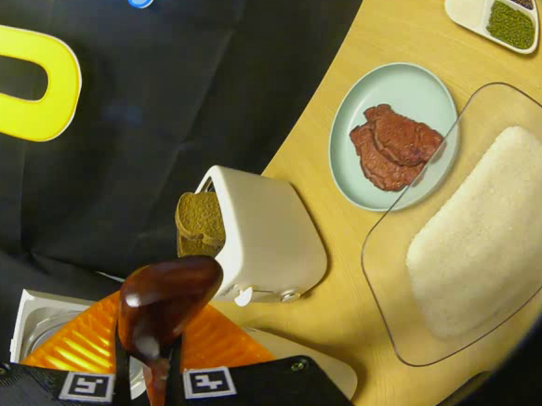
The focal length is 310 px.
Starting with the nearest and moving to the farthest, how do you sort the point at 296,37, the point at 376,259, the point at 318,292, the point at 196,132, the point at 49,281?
1. the point at 376,259
2. the point at 318,292
3. the point at 296,37
4. the point at 196,132
5. the point at 49,281

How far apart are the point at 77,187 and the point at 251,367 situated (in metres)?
0.749

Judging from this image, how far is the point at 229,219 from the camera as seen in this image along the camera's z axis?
15.41 inches

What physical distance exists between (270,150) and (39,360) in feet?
2.260

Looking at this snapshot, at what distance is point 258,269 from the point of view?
36.6 centimetres

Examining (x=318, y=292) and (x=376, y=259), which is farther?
(x=318, y=292)

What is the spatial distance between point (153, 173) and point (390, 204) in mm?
552

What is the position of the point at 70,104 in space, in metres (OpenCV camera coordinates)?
(-0.406, -0.233, 0.485)

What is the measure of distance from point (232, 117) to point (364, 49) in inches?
13.05

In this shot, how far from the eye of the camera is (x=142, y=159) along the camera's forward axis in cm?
64.5

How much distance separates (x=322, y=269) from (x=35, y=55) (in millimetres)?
681

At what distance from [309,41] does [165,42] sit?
0.956 ft

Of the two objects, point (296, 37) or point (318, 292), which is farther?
point (296, 37)

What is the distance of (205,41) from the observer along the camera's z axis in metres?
0.482

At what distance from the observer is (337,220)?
1.504ft

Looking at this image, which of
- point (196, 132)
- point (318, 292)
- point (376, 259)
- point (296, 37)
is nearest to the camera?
point (376, 259)

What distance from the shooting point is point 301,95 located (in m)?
0.621

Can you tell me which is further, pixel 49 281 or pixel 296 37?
pixel 49 281

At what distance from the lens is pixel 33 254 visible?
784 millimetres

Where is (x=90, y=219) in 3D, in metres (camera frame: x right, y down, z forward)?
(-0.498, 0.066, 0.731)

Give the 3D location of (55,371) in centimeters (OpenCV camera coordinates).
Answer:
(-5.2, 5.9, 5.7)

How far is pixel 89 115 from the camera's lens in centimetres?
52.3

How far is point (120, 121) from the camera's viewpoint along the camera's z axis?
558 mm
